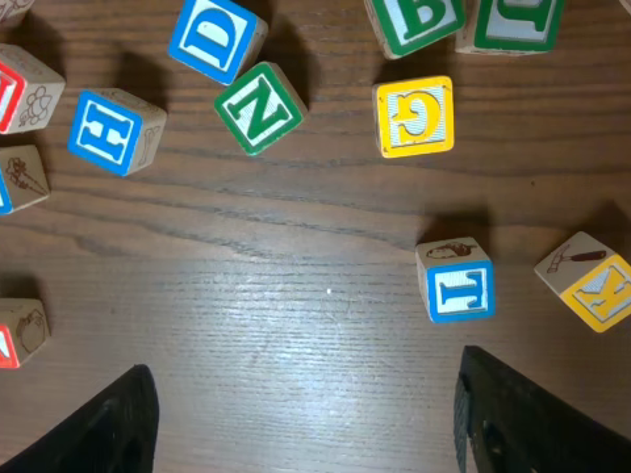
- would the blue block at pixel [107, 124] be more than 0.7 inches across
- Yes
